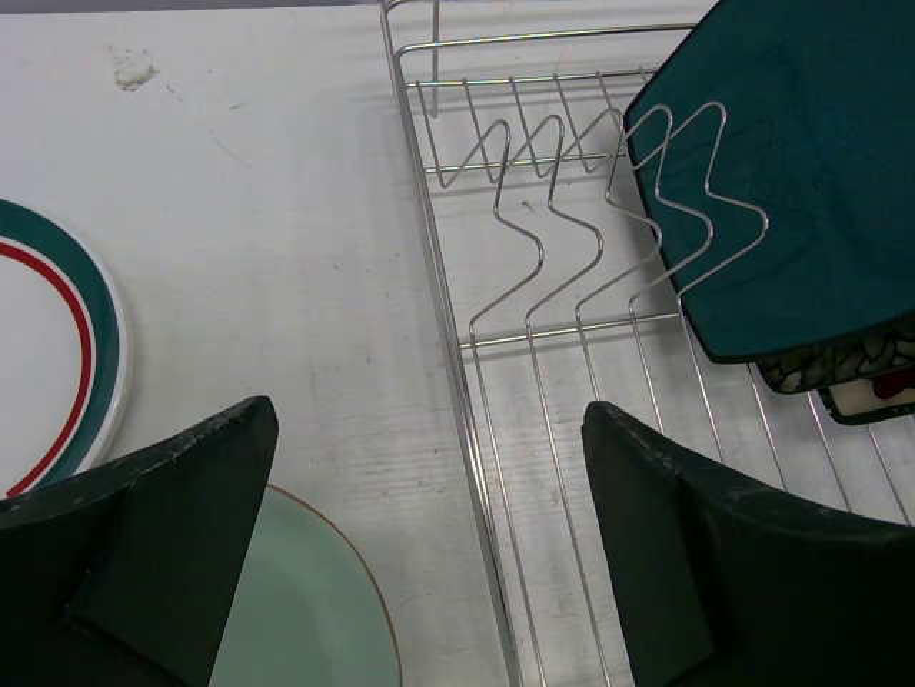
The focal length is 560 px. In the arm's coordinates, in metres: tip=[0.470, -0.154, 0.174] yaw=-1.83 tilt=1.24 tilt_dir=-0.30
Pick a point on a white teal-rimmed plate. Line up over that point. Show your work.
White teal-rimmed plate: at (65, 361)
Spot straight below the gripper: (402, 483)
Gap right in the picture ≈ -0.177 m
Gap up in the picture ≈ 0.056 m
Picture right, in the arm's axes = (cos(yaw), sin(yaw)) = (cos(-1.83), sin(-1.83)) = (-0.256, -0.967)
Picture up, in the arm's axes = (-sin(yaw), cos(yaw)) = (0.967, -0.256)
Move = gap right × picture right + gap up × picture up = -0.177 × (-0.256, -0.967) + 0.056 × (0.967, -0.256) = (0.099, 0.157) m
New position = tip + move = (0.470, -0.154) + (0.099, 0.157) = (0.569, 0.003) m
Distance to move = √(0.099² + 0.157²) = 0.186 m
Already lined up (within 0.02 m)? 0.186 ≥ 0.02, so no
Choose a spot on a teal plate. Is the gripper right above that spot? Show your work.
Teal plate: at (309, 623)
Spot straight below the gripper: (402, 483)
Gap right in the picture ≈ -0.042 m
Gap up in the picture ≈ -0.067 m
Picture right, in the arm's axes = (cos(yaw), sin(yaw)) = (cos(-1.83), sin(-1.83)) = (-0.256, -0.967)
Picture up, in the arm's axes = (-sin(yaw), cos(yaw)) = (0.967, -0.256)
Move = gap right × picture right + gap up × picture up = -0.042 × (-0.256, -0.967) + (-0.067) × (0.967, -0.256) = (-0.054, 0.058) m
New position = tip + move = (0.470, -0.154) + (-0.054, 0.058) = (0.416, -0.096) m
Distance to move = √((-0.054)² + 0.058²) = 0.079 m
Lined up (within 0.02 m)? 0.079 ≥ 0.02, so no
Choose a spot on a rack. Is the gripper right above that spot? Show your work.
Rack: at (558, 304)
Spot straight below the gripper: (402, 483)
Gap right in the picture ≈ 0.089 m
Gap up in the picture ≈ 0.106 m
Picture right, in the arm's axes = (cos(yaw), sin(yaw)) = (cos(-1.83), sin(-1.83)) = (-0.256, -0.967)
Picture up, in the arm's axes = (-sin(yaw), cos(yaw)) = (0.967, -0.256)
Move = gap right × picture right + gap up × picture up = 0.089 × (-0.256, -0.967) + 0.106 × (0.967, -0.256) = (0.080, -0.113) m
New position = tip + move = (0.470, -0.154) + (0.080, -0.113) = (0.550, -0.267) m
Distance to move = √(0.080² + (-0.113)²) = 0.138 m
Lined up (within 0.02 m)? 0.138 ≥ 0.02, so no
